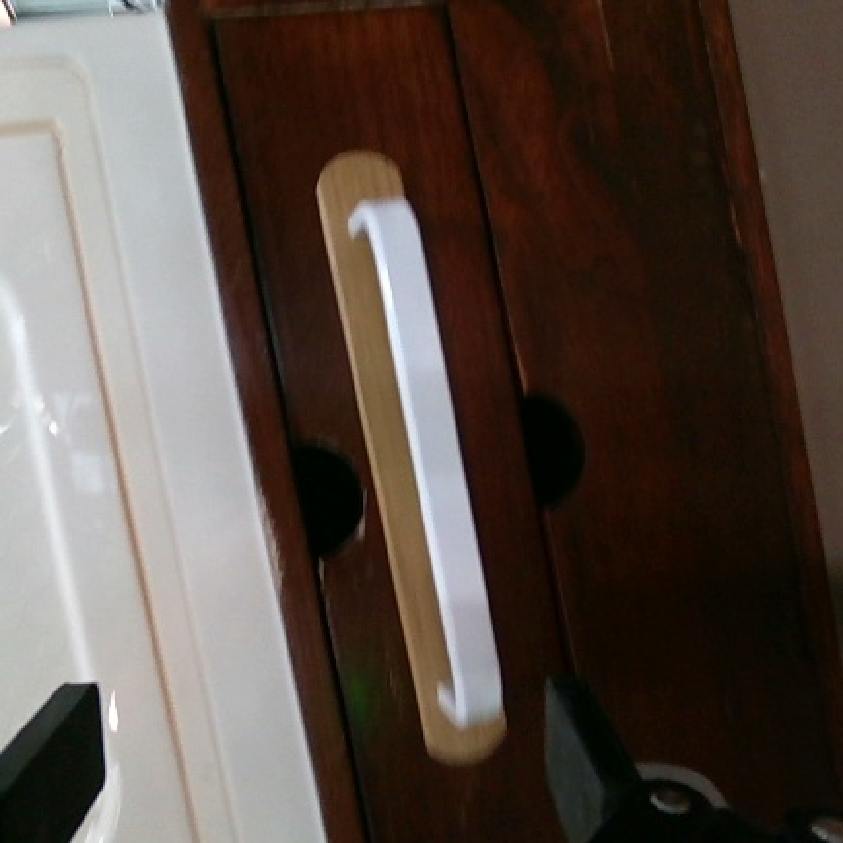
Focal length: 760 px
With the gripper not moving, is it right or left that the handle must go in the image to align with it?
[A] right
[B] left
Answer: [B]
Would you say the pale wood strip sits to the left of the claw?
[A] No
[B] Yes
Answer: [A]
